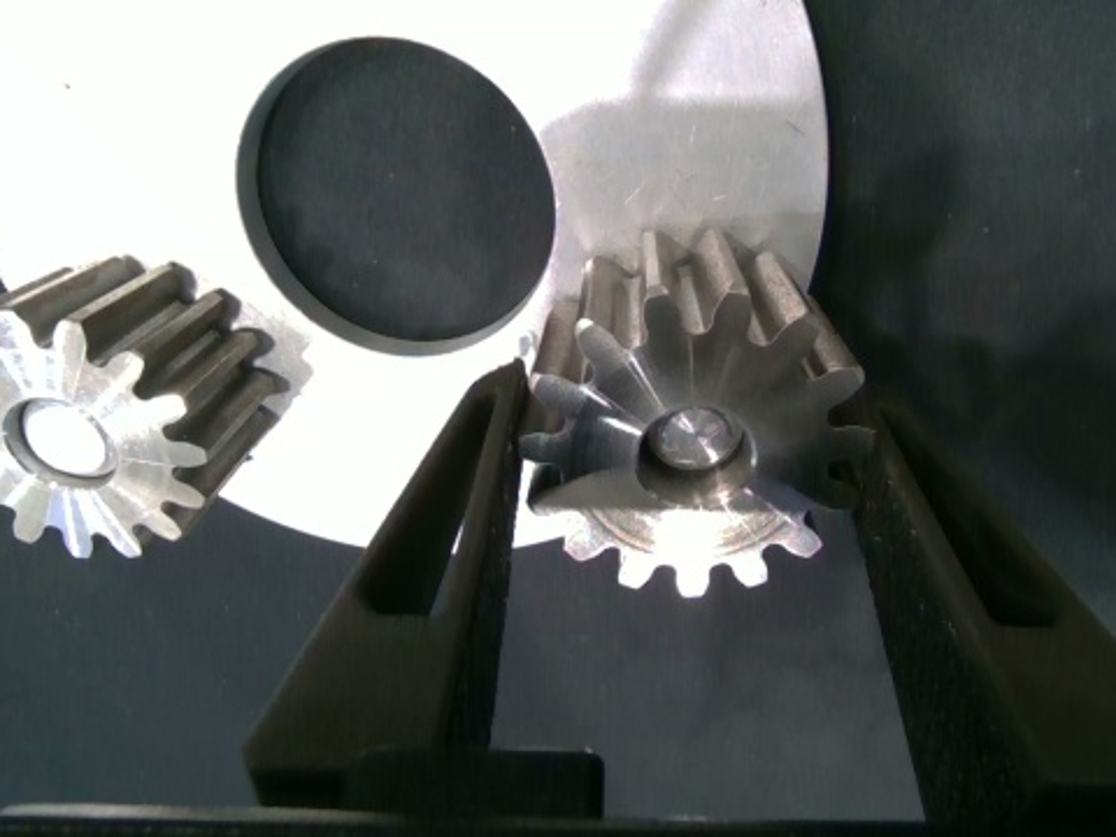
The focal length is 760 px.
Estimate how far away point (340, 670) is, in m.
0.07
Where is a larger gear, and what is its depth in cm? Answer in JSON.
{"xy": [675, 454], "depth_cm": 10.8}
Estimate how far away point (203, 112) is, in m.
0.12
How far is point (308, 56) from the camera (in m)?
0.12
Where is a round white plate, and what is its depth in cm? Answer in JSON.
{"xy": [108, 140], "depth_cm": 11.8}
